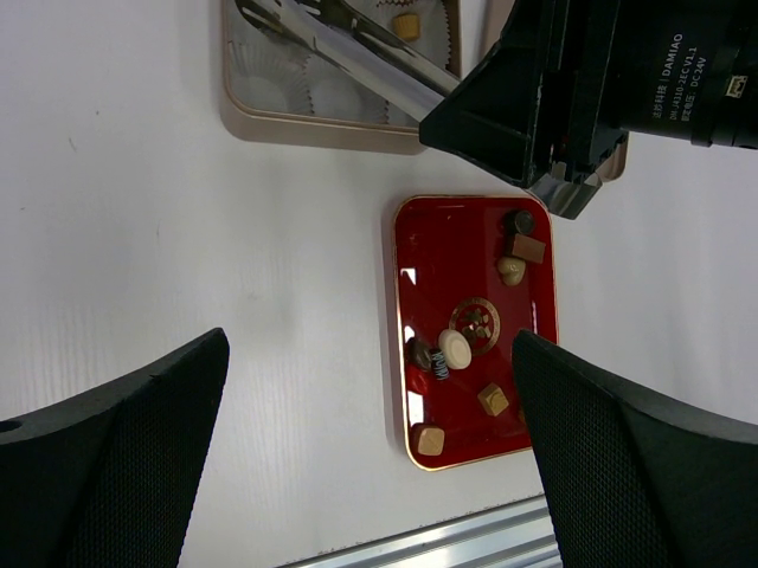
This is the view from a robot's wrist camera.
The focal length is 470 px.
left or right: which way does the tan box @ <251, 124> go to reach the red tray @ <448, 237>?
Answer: right
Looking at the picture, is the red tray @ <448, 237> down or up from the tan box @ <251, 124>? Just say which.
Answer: down
